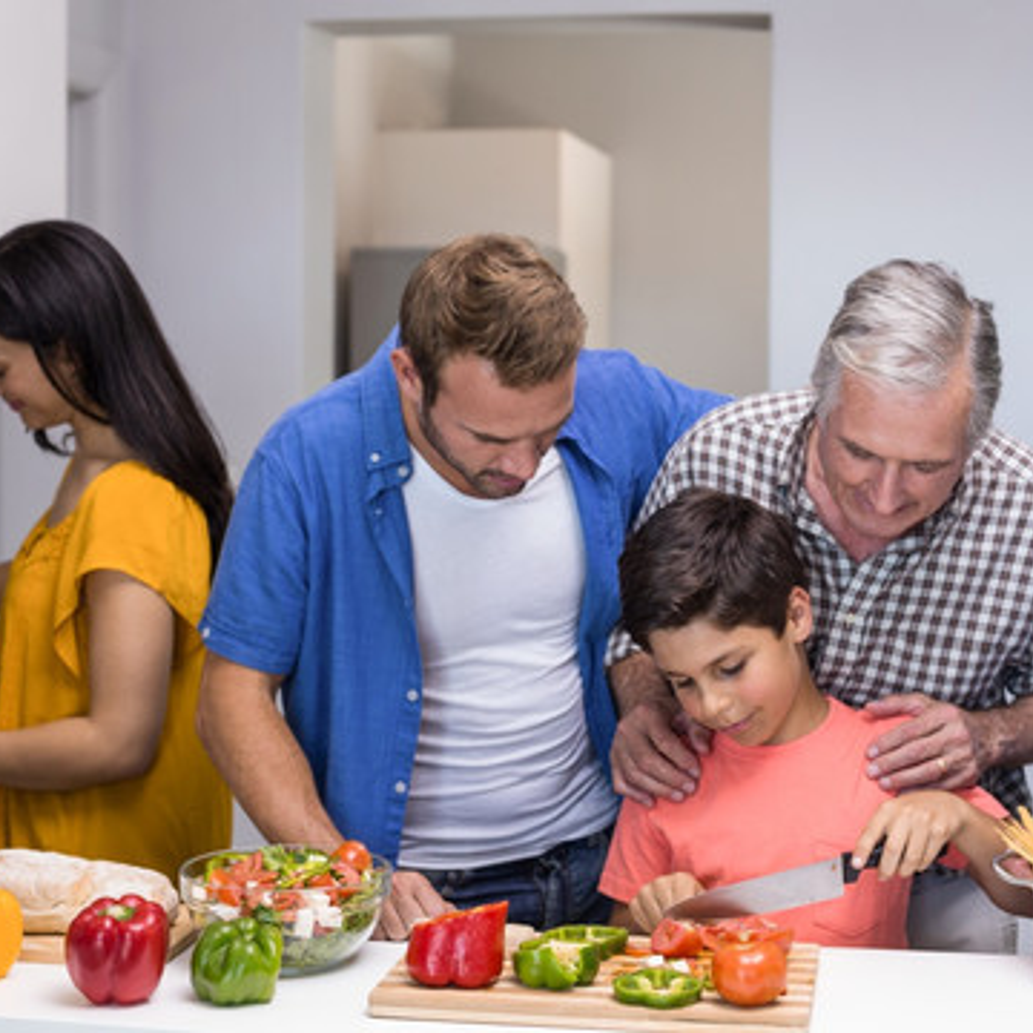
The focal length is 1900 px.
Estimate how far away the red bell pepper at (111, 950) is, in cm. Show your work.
Opposite edges: (123, 894), (122, 1006)
True size: about 9.7 cm
Size in the image = sqrt((123 - 122)^2 + (1006 - 894)^2) = 112 px
Depth = focal length * true size / size in the image = 1900 * 9.7 / 112 = 164.6 cm
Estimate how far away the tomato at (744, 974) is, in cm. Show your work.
Opposite edges: (711, 973), (787, 973)
True size: about 6.5 cm
Size in the image = 787 - 711 = 76 px
Depth = focal length * true size / size in the image = 1900 * 6.5 / 76 = 162.5 cm
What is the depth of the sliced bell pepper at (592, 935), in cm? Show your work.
Opposite edges: (542, 933), (626, 949)
True size: about 7.9 cm
Size in the image = sqrt((626 - 542)^2 + (949 - 933)^2) = 86 px
Depth = focal length * true size / size in the image = 1900 * 7.9 / 86 = 174.5 cm
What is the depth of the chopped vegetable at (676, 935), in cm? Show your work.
Opposite edges: (649, 938), (703, 938)
True size: about 4.9 cm
Size in the image = 703 - 649 = 54 px
Depth = focal length * true size / size in the image = 1900 * 4.9 / 54 = 172.4 cm
